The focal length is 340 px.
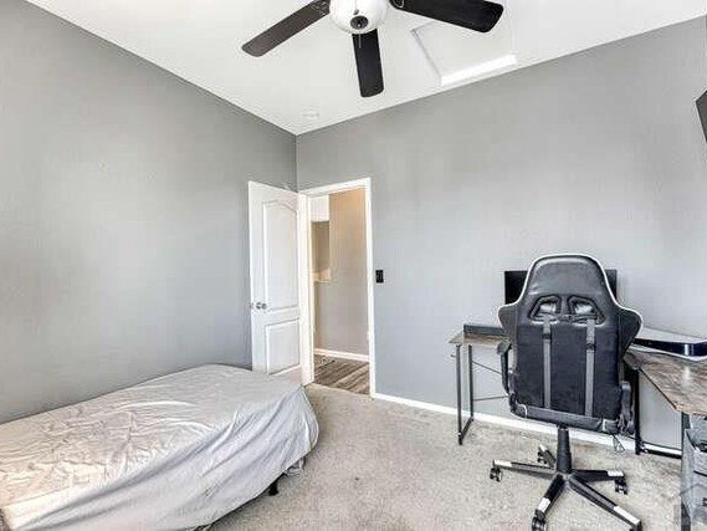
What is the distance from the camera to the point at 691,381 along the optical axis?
1.46 meters

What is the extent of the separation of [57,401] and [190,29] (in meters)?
2.28

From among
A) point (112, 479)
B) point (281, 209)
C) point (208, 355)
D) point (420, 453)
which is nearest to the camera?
point (112, 479)

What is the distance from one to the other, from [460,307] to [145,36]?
2.90 meters

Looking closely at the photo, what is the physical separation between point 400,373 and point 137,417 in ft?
6.93

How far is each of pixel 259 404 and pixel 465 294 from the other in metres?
1.80

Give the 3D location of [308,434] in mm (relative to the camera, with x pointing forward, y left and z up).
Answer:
(2001, 271, -1010)

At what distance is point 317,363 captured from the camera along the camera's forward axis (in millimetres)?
4437

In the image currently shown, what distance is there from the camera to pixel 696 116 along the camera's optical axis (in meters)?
2.07

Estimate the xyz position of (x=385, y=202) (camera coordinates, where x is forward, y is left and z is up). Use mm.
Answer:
(3113, -293, 586)

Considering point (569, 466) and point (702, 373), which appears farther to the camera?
point (569, 466)

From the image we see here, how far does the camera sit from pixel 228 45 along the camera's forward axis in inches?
85.5

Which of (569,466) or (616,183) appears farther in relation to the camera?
(616,183)

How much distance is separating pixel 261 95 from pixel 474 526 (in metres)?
3.23

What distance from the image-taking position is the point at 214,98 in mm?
2761

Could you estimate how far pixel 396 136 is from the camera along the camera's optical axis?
120 inches

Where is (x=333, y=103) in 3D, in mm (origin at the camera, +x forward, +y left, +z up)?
(2998, 183, 1445)

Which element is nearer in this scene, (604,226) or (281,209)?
(604,226)

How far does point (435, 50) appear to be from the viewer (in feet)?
7.91

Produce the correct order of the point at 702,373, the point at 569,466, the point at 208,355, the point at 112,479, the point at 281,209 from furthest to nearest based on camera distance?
1. the point at 281,209
2. the point at 208,355
3. the point at 569,466
4. the point at 702,373
5. the point at 112,479

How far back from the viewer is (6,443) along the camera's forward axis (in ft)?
4.36

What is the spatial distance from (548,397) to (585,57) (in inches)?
89.5

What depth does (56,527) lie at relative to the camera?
1030mm
